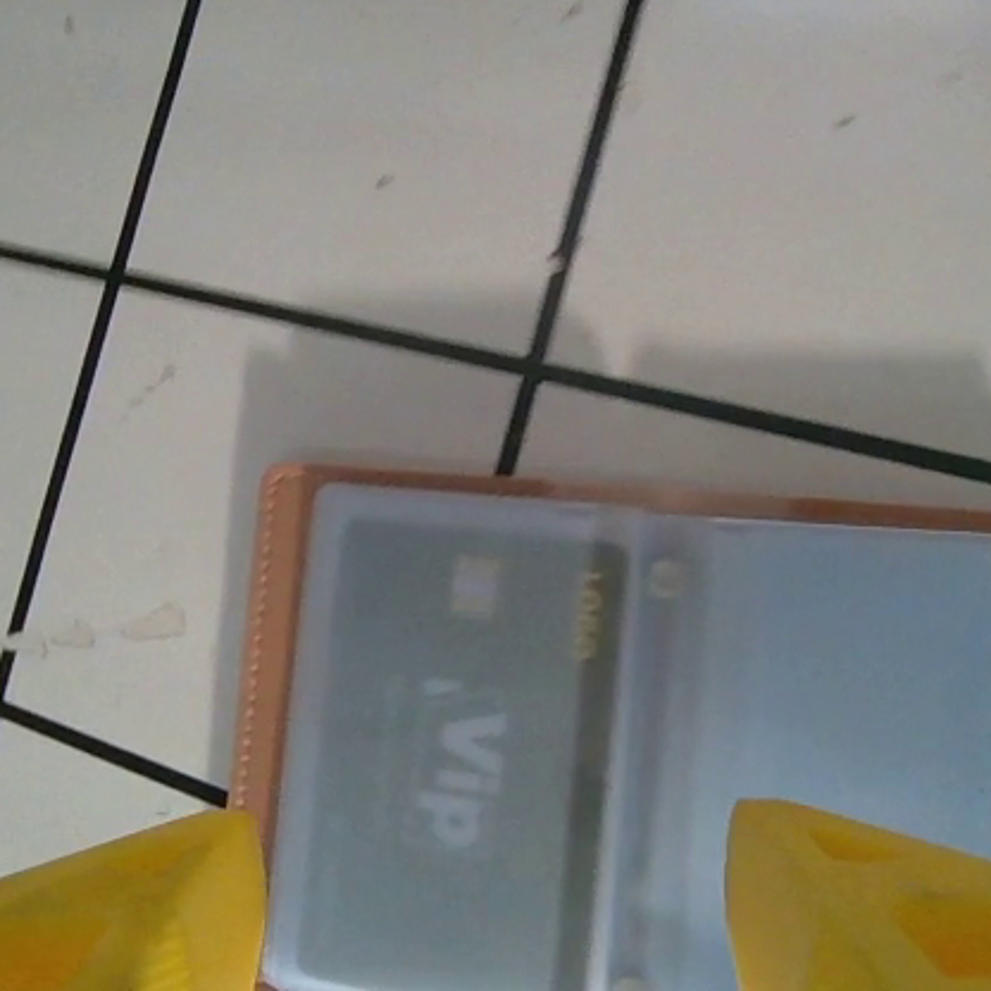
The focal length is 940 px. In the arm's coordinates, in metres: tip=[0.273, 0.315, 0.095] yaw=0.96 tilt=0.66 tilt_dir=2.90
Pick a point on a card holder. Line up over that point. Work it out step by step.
Card holder: at (282, 646)
Going straight down, the gripper lands at: (604, 766)
Offset right in the picture ≈ -0.063 m
Offset up in the picture ≈ 0.022 m
Picture right, in the arm's axes = (cos(yaw), sin(yaw)) = (cos(0.96), sin(0.96)) = (0.574, 0.819)
Picture up, in the arm's axes = (-sin(yaw), cos(yaw)) = (-0.819, 0.574)
Move = offset right × picture right + offset up × picture up = -0.063 × (0.574, 0.819) + 0.022 × (-0.819, 0.574) = (-0.054, -0.039) m
Target = tip + move = (0.273, 0.315) + (-0.054, -0.039) = (0.219, 0.276) m
Distance to move = √((-0.054)² + (-0.039)²) = 0.067 m
Lined up before moving (within 0.02 m)? 0.067 ≥ 0.02, so no
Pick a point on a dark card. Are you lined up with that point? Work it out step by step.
Dark card: at (449, 763)
Going straight down, the gripper lands at: (604, 766)
Offset right in the picture ≈ -0.029 m
Offset up in the picture ≈ 0.001 m
Picture right, in the arm's axes = (cos(yaw), sin(yaw)) = (cos(0.96), sin(0.96)) = (0.574, 0.819)
Picture up, in the arm's axes = (-sin(yaw), cos(yaw)) = (-0.819, 0.574)
Move = offset right × picture right + offset up × picture up = -0.029 × (0.574, 0.819) + 0.001 × (-0.819, 0.574) = (-0.017, -0.023) m
Target = tip + move = (0.273, 0.315) + (-0.017, -0.023) = (0.256, 0.292) m
Distance to move = √((-0.017)² + (-0.023)²) = 0.029 m
Lined up (within 0.02 m)? 0.029 ≥ 0.02, so no
